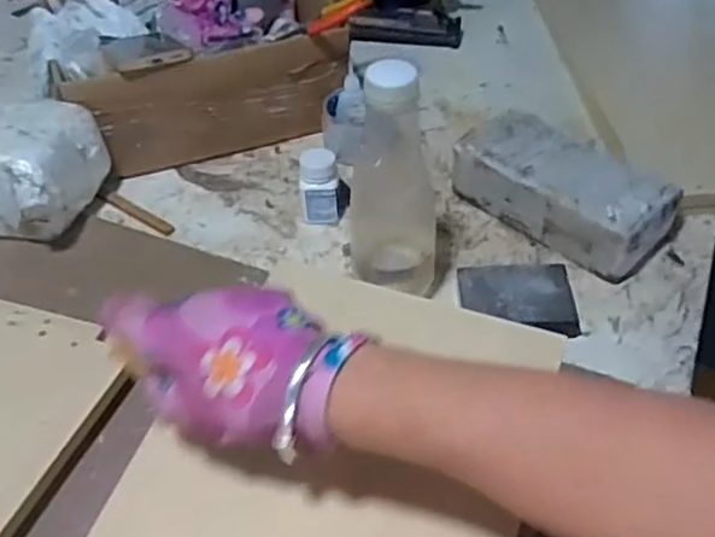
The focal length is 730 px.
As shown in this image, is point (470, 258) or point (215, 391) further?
point (470, 258)

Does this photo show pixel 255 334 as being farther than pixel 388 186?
No

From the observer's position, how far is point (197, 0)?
90.3 centimetres

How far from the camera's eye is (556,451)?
306mm

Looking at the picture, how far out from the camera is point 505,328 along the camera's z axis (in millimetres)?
459

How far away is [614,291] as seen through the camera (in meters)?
0.688

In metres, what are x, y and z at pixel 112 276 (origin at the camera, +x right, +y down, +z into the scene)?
(-0.239, 0.008, 0.714)

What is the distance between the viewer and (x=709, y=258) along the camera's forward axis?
722 mm

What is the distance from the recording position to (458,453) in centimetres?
32.0

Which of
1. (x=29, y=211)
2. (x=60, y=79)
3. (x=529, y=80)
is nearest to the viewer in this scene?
(x=29, y=211)

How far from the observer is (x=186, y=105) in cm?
79.5

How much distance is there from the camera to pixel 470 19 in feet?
3.625

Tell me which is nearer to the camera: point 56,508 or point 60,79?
point 56,508

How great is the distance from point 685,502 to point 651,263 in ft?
1.553

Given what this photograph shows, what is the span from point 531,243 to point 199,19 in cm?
49.4

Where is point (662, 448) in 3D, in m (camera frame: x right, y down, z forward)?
(0.120, 0.071, 0.289)

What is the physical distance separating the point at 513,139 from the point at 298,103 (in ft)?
0.811

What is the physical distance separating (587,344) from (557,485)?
0.368m

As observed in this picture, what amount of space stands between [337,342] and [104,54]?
0.633 m

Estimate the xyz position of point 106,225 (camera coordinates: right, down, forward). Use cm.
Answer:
(-26.4, -4.6, 77.1)

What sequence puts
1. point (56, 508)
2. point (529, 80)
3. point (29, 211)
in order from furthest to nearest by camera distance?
point (529, 80)
point (29, 211)
point (56, 508)

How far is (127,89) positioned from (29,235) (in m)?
0.180

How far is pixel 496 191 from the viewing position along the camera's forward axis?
2.435ft
